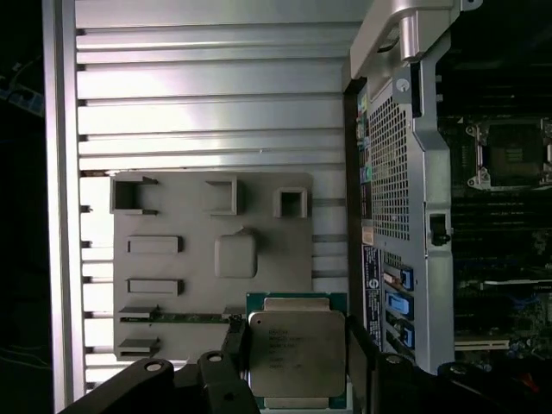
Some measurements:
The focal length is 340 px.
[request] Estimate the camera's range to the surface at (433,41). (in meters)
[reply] 0.214m
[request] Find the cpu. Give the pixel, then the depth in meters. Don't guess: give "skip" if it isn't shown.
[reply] (297,354), 0.148m
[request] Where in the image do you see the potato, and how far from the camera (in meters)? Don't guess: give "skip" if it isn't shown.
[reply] skip
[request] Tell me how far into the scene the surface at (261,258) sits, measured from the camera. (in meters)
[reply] 0.376m
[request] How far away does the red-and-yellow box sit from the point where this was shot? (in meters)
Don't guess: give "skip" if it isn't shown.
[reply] skip
